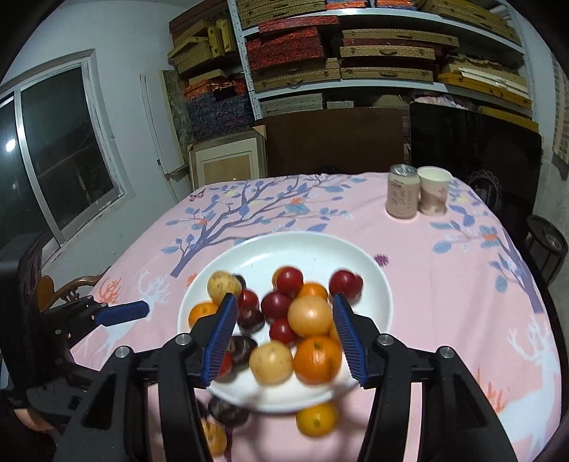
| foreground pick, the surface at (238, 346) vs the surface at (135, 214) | The surface at (238, 346) |
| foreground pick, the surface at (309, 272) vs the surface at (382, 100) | The surface at (309, 272) |
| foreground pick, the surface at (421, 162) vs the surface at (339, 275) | The surface at (339, 275) |
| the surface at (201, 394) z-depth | 7in |
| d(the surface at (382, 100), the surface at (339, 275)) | 49in |
